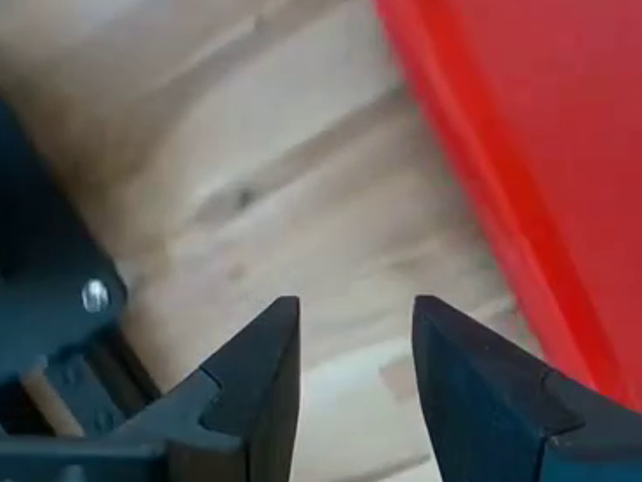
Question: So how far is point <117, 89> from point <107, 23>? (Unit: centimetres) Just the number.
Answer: 2.3

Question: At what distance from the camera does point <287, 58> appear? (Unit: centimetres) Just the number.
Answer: 19.1

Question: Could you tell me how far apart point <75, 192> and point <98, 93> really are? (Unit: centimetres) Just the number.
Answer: 3.9

